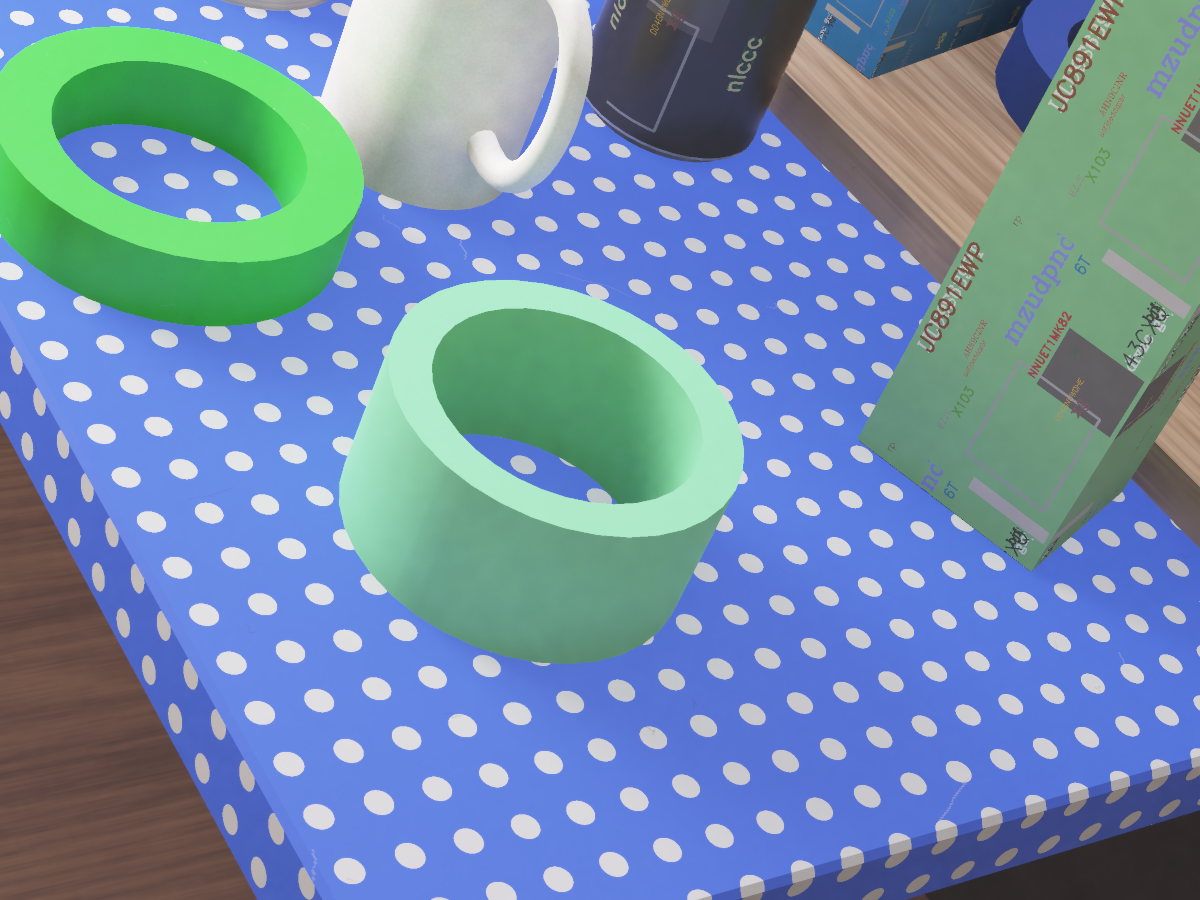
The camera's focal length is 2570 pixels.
the mug at [458, 94] distance from viewpoint: 78.3 cm.
lens-to-spot at [891, 147] distance: 90.4 cm.
Euclidean distance the spot at [383, 408] to the mug at [458, 94]: 15.1 cm.
the spot at [383, 408] z distance from camera: 66.8 cm.
